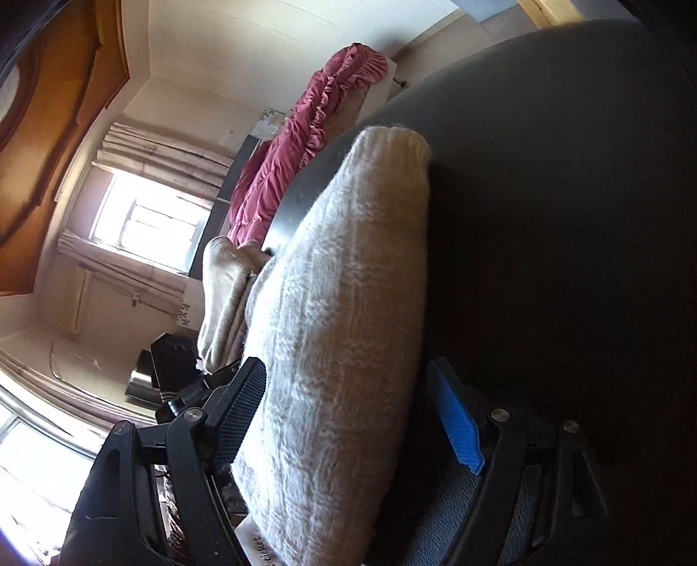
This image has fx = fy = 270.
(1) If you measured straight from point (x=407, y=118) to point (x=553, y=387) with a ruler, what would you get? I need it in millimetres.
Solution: Roughly 257 millimetres in a straight line.
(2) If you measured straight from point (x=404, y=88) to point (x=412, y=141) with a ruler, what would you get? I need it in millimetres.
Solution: Roughly 1913 millimetres in a straight line.
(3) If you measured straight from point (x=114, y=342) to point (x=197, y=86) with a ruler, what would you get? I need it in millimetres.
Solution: Roughly 3400 millimetres in a straight line.
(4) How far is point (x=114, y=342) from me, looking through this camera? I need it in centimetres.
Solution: Somewhere near 217.1 centimetres.
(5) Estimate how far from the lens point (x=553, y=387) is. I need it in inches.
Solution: I'd say 2.8 inches.
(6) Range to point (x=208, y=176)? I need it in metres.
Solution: Around 2.698 metres.
